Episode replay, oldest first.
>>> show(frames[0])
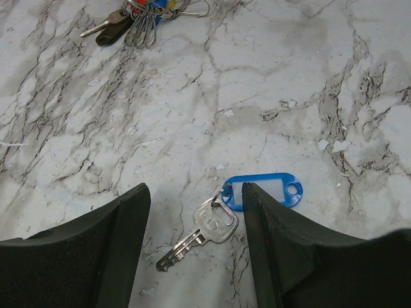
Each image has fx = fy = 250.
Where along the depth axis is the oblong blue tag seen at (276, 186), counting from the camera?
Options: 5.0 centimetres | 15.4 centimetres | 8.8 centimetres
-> 15.4 centimetres
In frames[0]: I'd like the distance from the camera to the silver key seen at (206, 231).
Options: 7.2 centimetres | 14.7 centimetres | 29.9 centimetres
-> 14.7 centimetres
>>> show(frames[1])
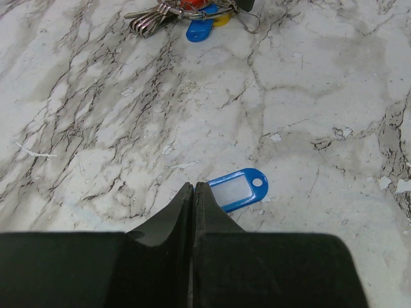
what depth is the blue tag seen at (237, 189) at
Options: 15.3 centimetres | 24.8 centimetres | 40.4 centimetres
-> 15.3 centimetres
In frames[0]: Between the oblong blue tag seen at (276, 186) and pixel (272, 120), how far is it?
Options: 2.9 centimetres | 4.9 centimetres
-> 4.9 centimetres
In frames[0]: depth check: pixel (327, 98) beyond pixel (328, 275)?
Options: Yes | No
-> Yes
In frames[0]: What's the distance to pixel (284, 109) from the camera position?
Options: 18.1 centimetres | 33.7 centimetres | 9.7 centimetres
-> 18.1 centimetres
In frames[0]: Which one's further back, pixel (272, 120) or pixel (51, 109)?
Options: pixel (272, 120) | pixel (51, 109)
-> pixel (51, 109)
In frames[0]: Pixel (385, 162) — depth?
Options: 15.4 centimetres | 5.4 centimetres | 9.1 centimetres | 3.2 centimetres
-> 15.4 centimetres
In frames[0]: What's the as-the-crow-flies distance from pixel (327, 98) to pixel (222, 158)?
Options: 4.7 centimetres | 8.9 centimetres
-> 8.9 centimetres
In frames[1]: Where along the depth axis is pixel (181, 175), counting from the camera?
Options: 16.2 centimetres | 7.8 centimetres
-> 16.2 centimetres
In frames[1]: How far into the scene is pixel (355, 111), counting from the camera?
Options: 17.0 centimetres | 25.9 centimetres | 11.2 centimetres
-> 17.0 centimetres
